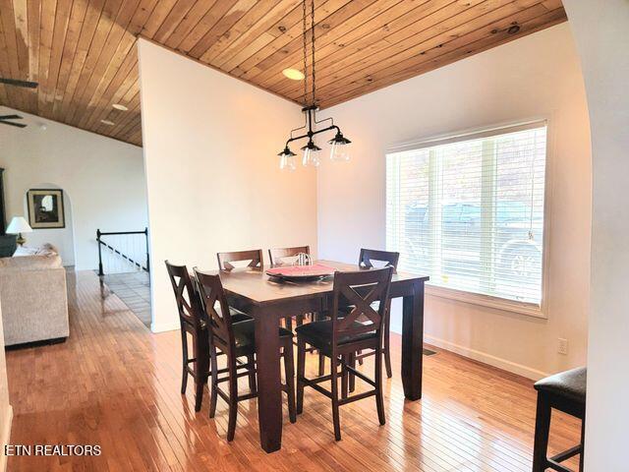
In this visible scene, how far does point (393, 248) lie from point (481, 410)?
1.96 m

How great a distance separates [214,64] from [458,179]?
300 cm

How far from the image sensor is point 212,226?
15.3 ft

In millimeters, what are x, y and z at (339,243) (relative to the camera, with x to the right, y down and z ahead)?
(320, 94, 4980)

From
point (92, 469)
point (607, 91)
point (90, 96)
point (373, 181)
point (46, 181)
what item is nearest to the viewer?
point (607, 91)

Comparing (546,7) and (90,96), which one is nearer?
(546,7)

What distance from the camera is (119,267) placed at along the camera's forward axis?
923cm

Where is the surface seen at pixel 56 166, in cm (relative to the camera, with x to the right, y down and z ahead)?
(-571, -153, 863)

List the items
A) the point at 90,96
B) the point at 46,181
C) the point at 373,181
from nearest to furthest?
the point at 373,181 < the point at 90,96 < the point at 46,181

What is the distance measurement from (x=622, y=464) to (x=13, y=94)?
30.0ft

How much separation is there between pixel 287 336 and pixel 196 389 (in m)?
0.77

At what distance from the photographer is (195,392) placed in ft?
9.16

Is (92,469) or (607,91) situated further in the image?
(92,469)

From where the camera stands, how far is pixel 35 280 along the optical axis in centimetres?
378

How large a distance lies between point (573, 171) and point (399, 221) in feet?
5.64

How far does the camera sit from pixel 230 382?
2244 millimetres

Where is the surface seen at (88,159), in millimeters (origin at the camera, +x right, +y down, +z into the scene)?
(-5175, -1748, 8945)

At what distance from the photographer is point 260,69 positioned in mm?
4387

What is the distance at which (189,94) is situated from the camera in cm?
444

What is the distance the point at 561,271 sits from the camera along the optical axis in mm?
2814

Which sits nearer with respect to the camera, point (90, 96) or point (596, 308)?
point (596, 308)

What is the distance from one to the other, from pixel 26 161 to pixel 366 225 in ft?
26.1

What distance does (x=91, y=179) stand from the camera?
9016 millimetres
